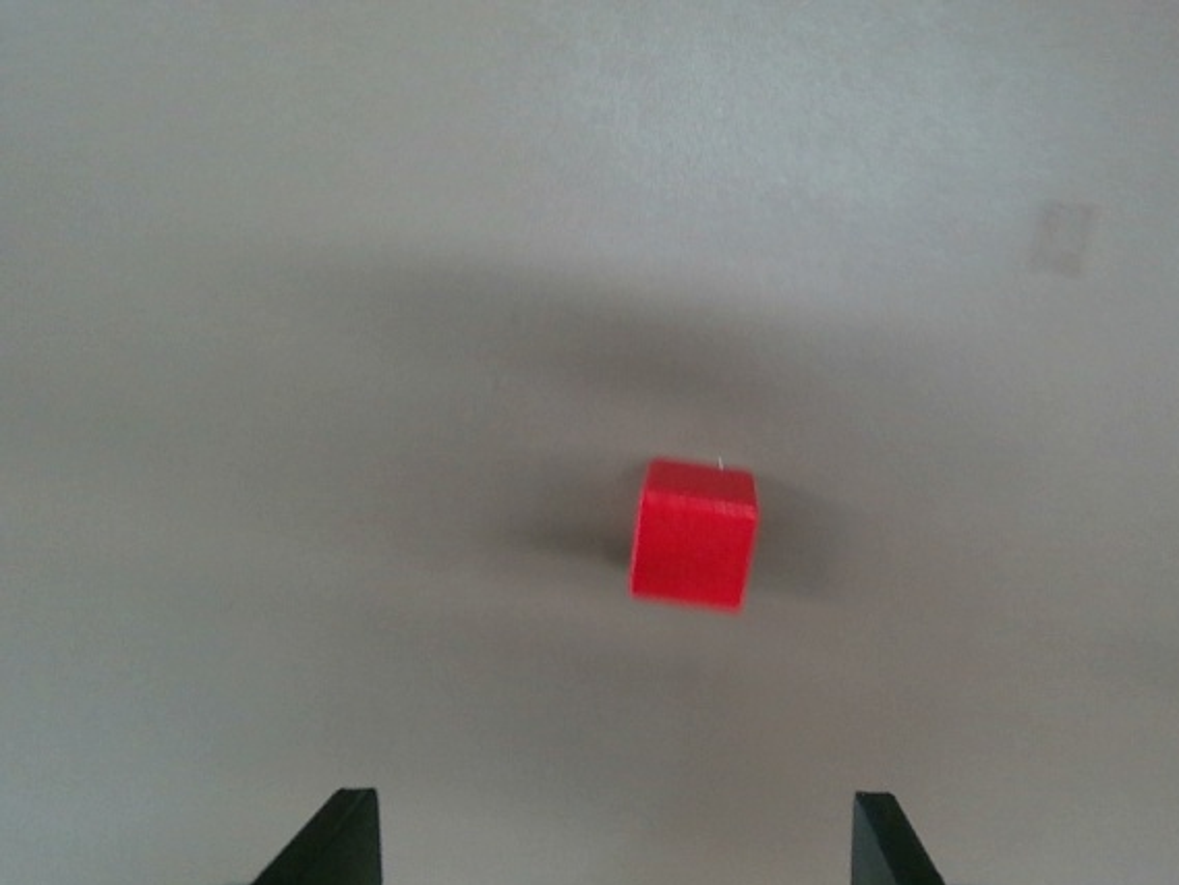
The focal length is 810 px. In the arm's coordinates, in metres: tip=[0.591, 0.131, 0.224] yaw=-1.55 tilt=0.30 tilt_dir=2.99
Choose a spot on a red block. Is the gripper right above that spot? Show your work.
Red block: pixel (697, 517)
Where the gripper would land: (665, 495)
Error right in the image ≈ 0.014 m
Error up in the image ≈ -0.008 m
Image right, in the arm's axes = (cos(yaw), sin(yaw)) = (cos(-1.55), sin(-1.55)) = (0.021, -1.000)
Image up, in the arm's axes = (-sin(yaw), cos(yaw)) = (1.000, 0.021)
Move = error right · image right + error up · image up = 0.014 · (0.021, -1.000) + (-0.008) · (1.000, 0.021) = (-0.008, -0.014) m
Target = tip + move = (0.591, 0.131) + (-0.008, -0.014) = (0.583, 0.117) m
Length of the move = √((-0.008)² + (-0.014)²) = 0.016 m
Lined up (within 0.02 m)? 0.016 < 0.02, so yes
